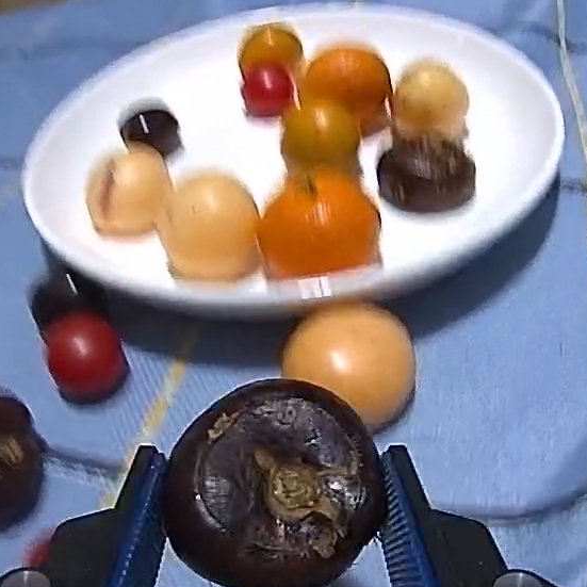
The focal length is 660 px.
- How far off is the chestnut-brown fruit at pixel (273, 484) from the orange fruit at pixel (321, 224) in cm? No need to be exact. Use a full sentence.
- The real-world distance between the orange fruit at pixel (321, 224) and the chestnut-brown fruit at pixel (273, 484) is approximately 13 cm.
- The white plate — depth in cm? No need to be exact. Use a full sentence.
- The white plate is at a depth of 29 cm.
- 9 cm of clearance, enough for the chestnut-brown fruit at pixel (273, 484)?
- yep
